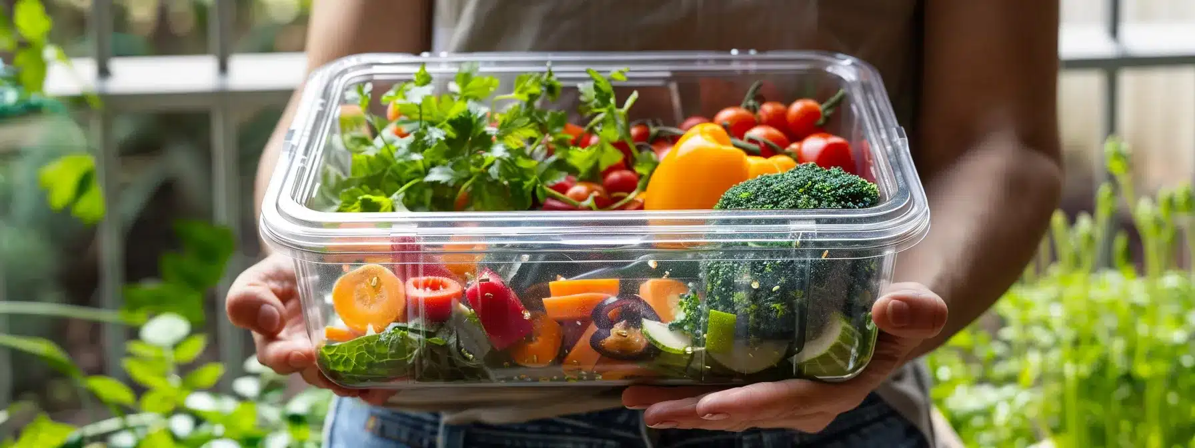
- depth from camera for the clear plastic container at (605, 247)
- 76 centimetres, roughly.
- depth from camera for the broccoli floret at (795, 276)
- 76 centimetres, roughly.
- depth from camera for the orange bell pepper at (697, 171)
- 83 centimetres, roughly.
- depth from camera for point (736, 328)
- 77 centimetres, roughly.
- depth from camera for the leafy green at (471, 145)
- 84 centimetres, roughly.
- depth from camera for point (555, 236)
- 76 centimetres, roughly.
